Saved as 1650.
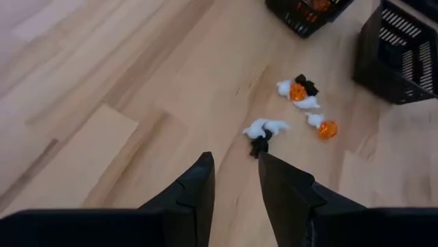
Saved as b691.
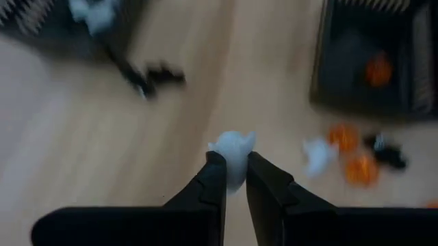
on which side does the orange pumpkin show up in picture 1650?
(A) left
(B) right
(B)
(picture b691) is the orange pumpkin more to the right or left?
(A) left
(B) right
(B)
